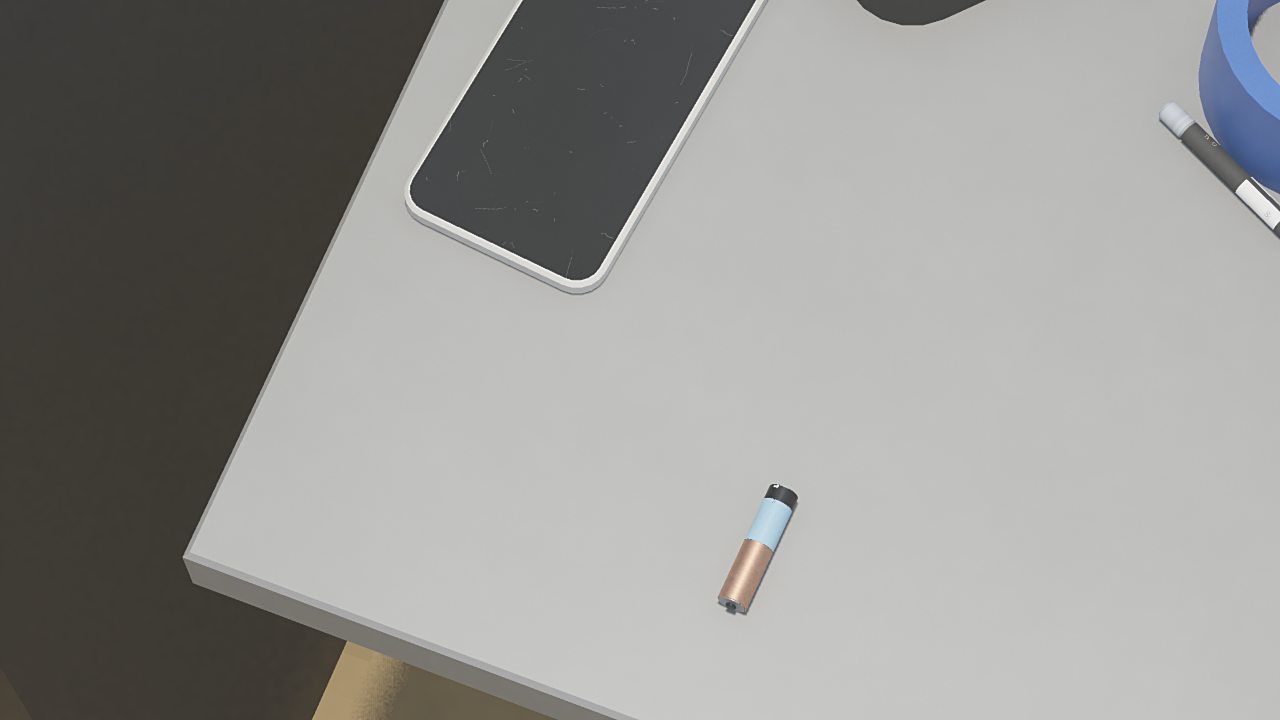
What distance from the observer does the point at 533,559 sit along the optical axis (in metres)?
1.156

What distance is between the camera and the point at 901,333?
1.186 m

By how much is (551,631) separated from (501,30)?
0.223 meters

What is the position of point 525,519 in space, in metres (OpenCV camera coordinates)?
(-0.039, 0.054, 1.161)

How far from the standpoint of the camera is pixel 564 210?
119.7cm

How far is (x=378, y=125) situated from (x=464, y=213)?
0.448m

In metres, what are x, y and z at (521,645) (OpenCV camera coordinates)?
(-0.039, 0.095, 1.144)

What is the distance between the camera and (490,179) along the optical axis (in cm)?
120.2

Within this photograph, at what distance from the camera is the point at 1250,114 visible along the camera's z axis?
46.26 inches

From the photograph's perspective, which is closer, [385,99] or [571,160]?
[571,160]

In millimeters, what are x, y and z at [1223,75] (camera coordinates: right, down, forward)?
(200, -97, 1181)

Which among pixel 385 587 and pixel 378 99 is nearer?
pixel 385 587

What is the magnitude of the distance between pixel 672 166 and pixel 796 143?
45 millimetres

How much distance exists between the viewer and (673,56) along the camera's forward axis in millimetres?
1220

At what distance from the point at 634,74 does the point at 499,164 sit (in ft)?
0.193

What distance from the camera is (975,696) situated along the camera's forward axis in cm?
113.4

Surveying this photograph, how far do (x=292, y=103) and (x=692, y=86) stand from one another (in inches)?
12.60

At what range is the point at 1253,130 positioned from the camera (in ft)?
3.874

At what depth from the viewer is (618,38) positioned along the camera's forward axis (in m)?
1.223

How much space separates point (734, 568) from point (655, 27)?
20.6 cm

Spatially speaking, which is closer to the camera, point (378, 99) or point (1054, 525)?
point (1054, 525)
